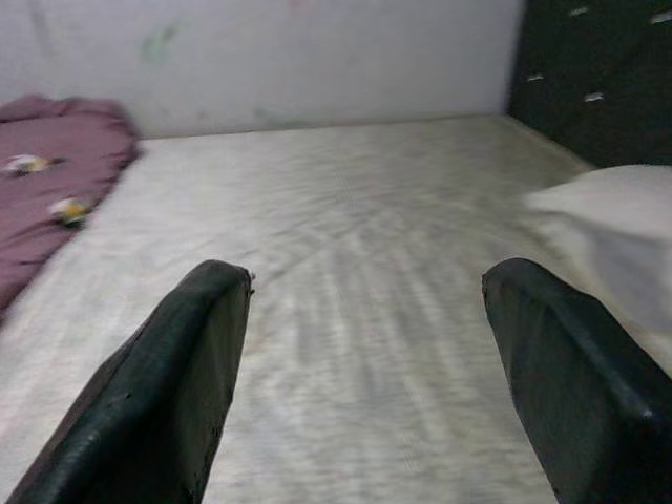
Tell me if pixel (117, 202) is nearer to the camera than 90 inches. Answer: yep
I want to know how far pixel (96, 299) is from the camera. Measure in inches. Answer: 27.9 inches
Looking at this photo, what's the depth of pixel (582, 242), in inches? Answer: 27.2 inches
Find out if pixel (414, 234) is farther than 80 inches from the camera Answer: nope
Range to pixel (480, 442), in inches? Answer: 18.9 inches
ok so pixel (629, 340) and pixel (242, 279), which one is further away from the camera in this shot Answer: pixel (242, 279)
